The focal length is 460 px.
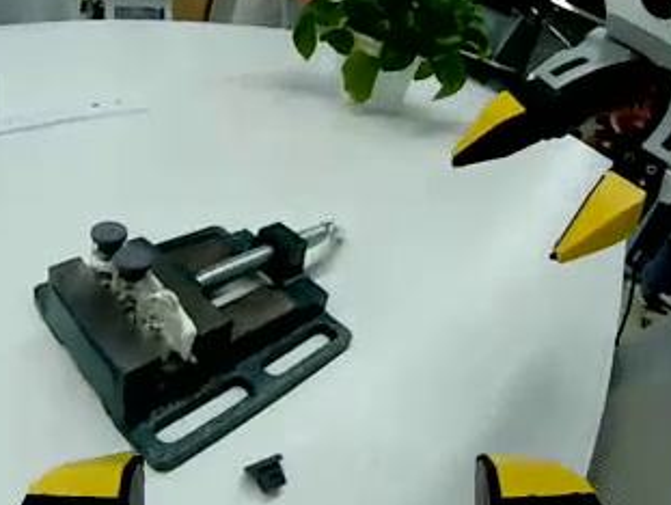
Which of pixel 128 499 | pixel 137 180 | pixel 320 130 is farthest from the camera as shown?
pixel 320 130

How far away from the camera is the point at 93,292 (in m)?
0.19

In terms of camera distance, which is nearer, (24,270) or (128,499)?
(128,499)

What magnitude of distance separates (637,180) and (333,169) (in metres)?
0.38

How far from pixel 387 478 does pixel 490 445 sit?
0.08 metres

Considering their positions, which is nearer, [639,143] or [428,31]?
[639,143]

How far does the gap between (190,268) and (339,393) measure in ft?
0.37

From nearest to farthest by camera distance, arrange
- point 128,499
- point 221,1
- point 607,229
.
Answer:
point 128,499 < point 607,229 < point 221,1

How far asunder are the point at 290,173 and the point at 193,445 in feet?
1.07

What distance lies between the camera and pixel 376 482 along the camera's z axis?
0.688 feet

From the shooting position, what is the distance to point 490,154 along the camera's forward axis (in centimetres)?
22.2

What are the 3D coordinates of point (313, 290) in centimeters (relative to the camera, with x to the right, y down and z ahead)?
(-1.3, 2.3, 28.4)

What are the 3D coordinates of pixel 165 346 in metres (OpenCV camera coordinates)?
(-0.075, 0.042, 0.190)

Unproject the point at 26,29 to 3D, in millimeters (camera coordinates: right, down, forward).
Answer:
(-636, -481, 712)

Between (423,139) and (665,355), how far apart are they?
53.3 cm

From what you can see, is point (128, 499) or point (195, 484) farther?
point (195, 484)

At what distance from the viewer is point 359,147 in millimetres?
605

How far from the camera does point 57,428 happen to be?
0.17 metres

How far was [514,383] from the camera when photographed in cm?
30.8

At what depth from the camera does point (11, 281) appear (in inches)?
8.96

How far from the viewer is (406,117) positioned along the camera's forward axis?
844 millimetres

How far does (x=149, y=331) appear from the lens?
0.19m

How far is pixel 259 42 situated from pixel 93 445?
3.618 feet
